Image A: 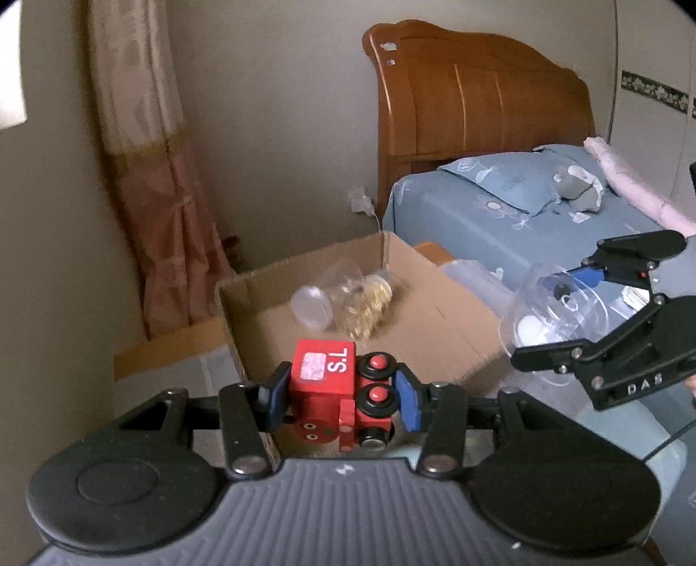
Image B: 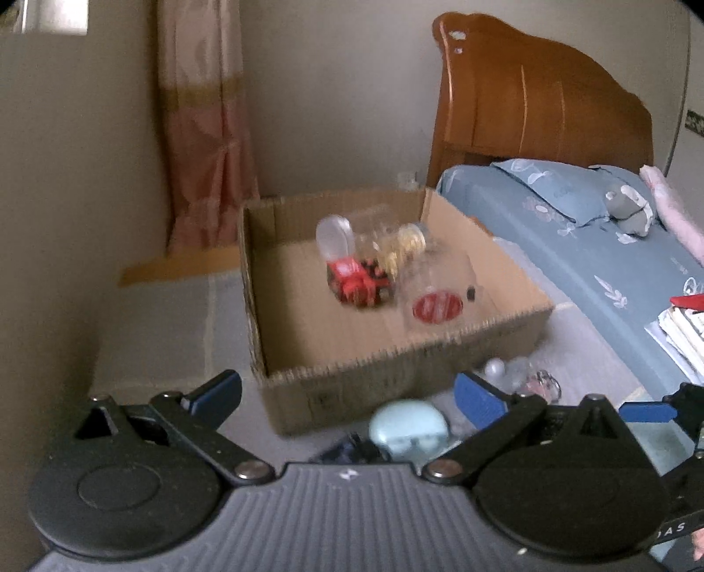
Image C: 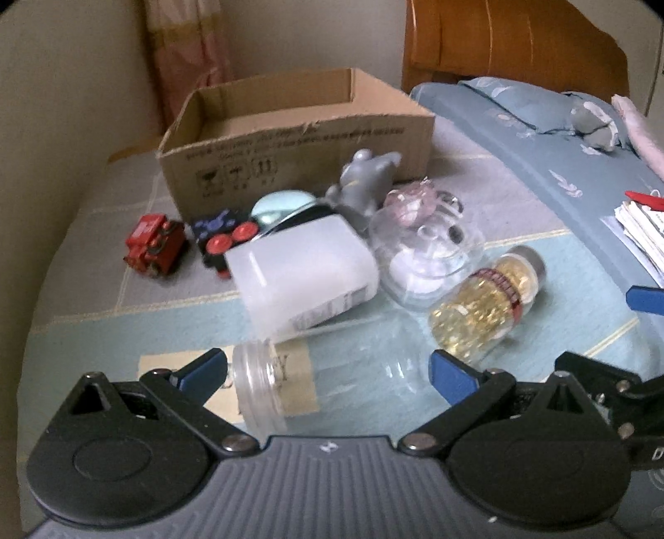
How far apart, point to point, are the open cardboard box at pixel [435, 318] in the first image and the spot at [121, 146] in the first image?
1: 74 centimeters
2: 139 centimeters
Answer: 1
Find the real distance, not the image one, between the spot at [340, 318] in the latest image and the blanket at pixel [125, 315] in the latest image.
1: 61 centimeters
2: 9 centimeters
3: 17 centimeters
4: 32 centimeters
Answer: 3
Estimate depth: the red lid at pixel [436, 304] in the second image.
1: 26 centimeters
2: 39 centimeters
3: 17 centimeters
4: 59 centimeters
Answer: 1
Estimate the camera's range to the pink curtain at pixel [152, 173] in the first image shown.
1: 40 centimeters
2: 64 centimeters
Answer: 2
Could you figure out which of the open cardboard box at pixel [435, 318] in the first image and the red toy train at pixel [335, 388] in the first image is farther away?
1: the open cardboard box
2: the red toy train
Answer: 1
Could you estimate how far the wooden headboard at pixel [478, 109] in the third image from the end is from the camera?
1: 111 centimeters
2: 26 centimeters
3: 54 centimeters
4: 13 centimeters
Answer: 1
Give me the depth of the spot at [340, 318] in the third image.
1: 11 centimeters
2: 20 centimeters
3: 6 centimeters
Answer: 2
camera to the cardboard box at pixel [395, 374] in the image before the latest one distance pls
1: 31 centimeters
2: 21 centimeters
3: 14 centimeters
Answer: 2
